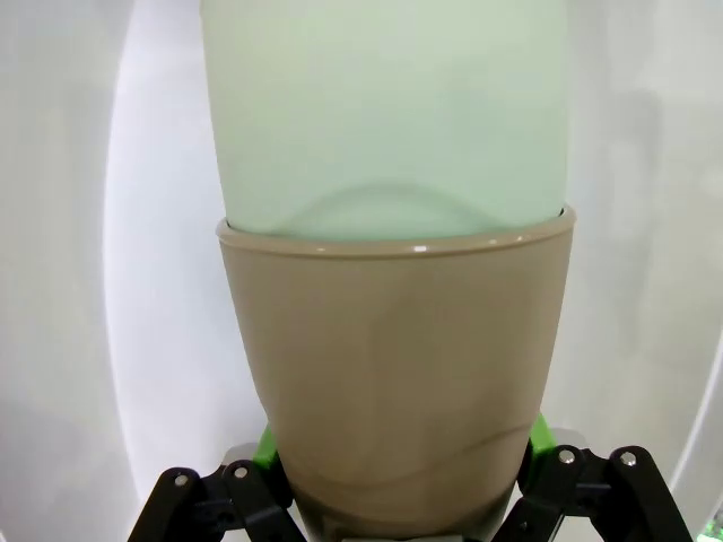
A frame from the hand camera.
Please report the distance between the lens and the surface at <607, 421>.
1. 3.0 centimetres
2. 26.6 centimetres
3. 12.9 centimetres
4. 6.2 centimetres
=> 2.
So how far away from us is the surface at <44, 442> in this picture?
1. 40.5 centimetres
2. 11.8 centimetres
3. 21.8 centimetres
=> 3.
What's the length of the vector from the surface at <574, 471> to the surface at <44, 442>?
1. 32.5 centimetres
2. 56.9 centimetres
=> 1.
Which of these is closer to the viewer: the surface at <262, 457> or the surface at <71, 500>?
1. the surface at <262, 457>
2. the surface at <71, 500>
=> 1.
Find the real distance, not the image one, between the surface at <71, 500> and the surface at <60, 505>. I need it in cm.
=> 1.5 centimetres
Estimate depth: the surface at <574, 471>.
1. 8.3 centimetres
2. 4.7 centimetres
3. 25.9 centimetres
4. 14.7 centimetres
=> 1.
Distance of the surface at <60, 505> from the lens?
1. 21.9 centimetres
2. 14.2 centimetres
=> 1.
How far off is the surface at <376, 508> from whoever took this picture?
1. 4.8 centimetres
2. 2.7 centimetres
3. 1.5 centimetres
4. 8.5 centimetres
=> 4.
